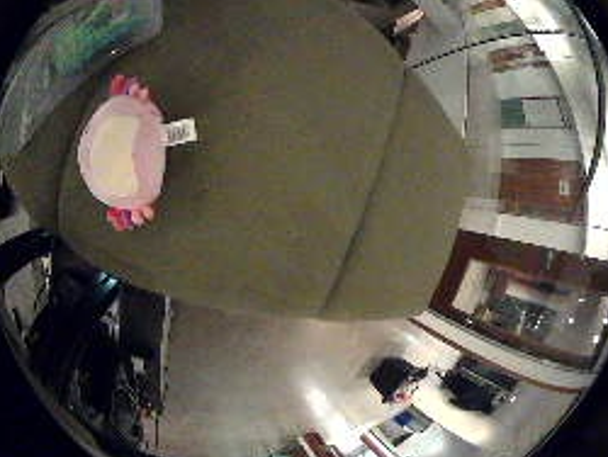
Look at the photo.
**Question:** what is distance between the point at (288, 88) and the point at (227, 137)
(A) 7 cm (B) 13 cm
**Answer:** B

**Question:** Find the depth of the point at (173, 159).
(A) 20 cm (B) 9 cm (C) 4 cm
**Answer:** A

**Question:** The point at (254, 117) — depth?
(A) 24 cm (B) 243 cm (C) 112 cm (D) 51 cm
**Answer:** A

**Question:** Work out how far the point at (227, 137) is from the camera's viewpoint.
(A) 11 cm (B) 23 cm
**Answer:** B

